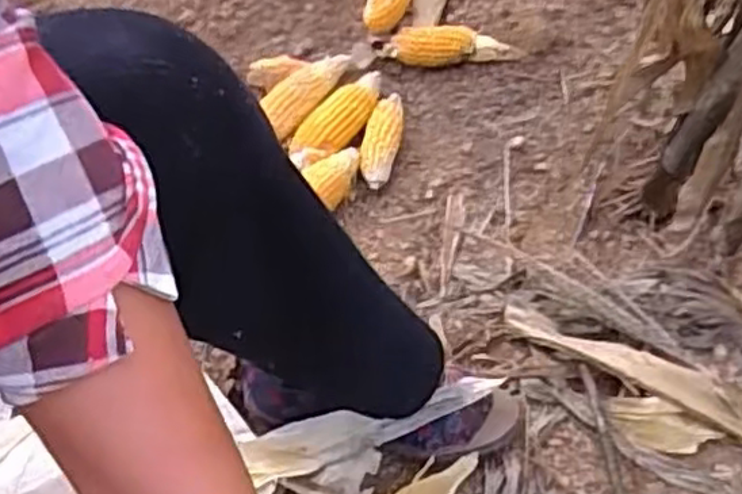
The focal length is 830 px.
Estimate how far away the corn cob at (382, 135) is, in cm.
90.3
